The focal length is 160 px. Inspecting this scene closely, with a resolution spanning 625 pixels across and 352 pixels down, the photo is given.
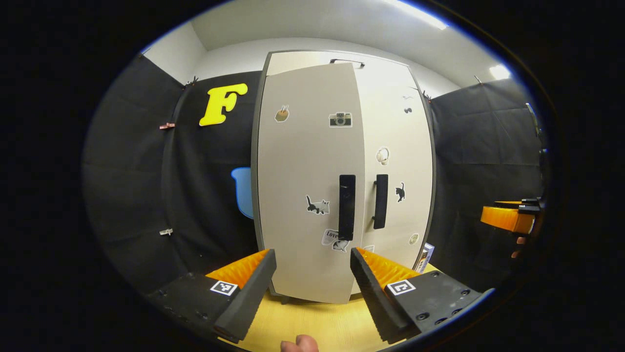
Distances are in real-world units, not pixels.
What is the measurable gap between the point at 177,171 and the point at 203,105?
492 millimetres

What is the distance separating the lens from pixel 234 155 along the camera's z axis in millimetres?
760

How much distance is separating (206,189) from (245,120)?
0.492m

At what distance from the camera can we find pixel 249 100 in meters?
0.769

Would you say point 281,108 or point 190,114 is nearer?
point 281,108

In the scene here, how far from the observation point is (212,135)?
0.733 meters

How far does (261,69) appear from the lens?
0.779 m

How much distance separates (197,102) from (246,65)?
45.7 centimetres

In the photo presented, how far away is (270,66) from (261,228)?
0.557m

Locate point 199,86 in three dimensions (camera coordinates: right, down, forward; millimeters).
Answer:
(-792, -729, 697)

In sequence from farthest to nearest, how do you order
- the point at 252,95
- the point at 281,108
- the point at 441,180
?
1. the point at 252,95
2. the point at 441,180
3. the point at 281,108

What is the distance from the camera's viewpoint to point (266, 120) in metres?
0.356

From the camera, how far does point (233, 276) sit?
0.083 m

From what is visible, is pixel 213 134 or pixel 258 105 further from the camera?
pixel 213 134

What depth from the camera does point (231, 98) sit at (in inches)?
29.47

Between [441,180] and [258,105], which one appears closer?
[258,105]

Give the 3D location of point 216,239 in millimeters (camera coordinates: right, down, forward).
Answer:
(-569, 415, 736)

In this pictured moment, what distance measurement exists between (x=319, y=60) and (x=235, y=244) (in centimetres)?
107.0

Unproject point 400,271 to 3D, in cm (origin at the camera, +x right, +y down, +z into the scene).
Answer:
(6.8, 8.1, 8.4)

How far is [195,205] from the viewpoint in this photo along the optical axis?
70.6 centimetres

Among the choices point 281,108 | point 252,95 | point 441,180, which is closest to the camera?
point 281,108

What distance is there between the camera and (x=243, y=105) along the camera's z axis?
76.4cm

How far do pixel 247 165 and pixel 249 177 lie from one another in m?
0.077
